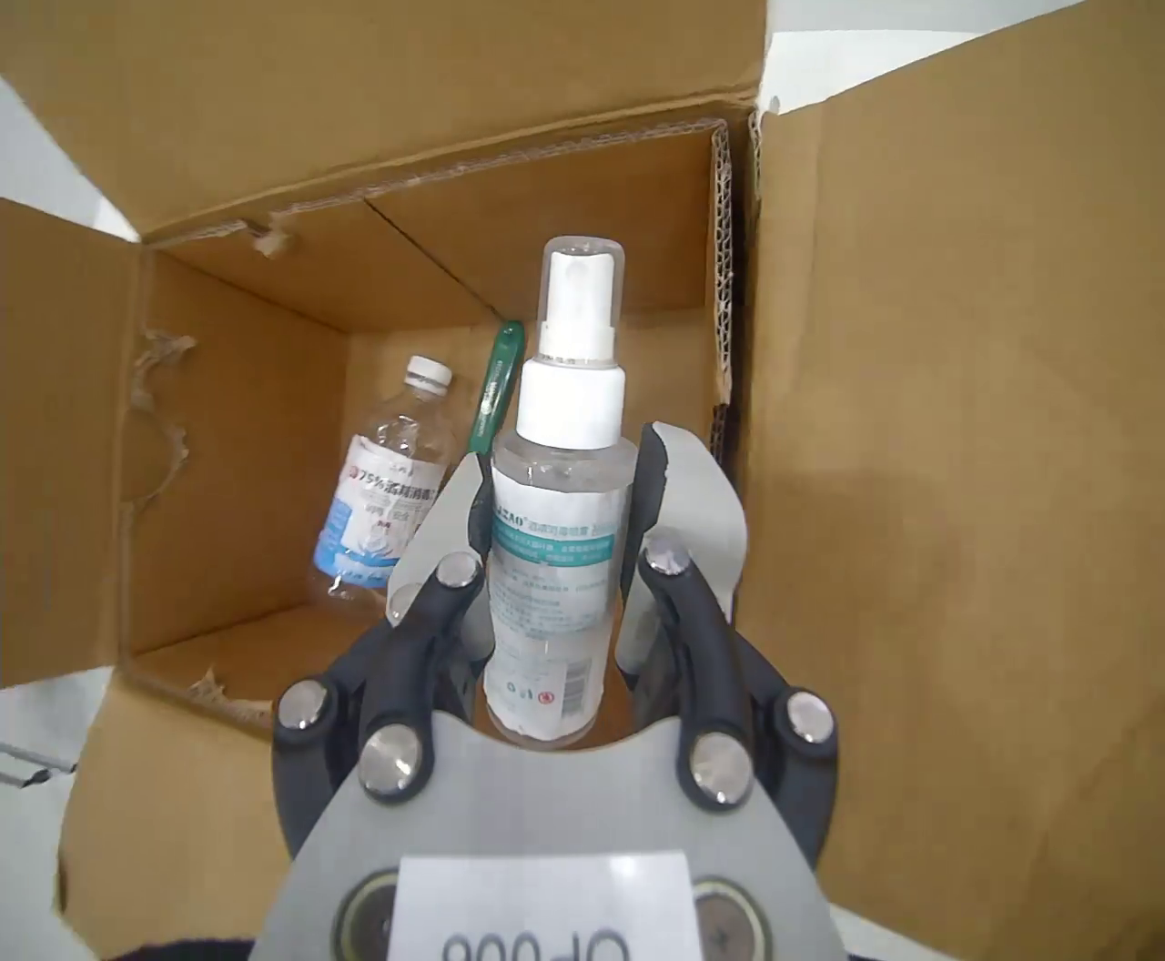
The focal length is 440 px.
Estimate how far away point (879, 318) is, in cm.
11.1
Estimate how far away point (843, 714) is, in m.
0.110
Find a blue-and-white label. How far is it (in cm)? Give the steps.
Pixel: (368, 514)
Edges: (354, 584), (398, 453)
Size in pixels = sqrt((398 - 354)^2 + (584 - 453)^2) = 138 px
Real size ≈ 8.7 cm
Depth = focal length * real size / size in pixels = 440 * 8.7 / 138 = 27.7 cm
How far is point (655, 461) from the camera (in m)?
0.113
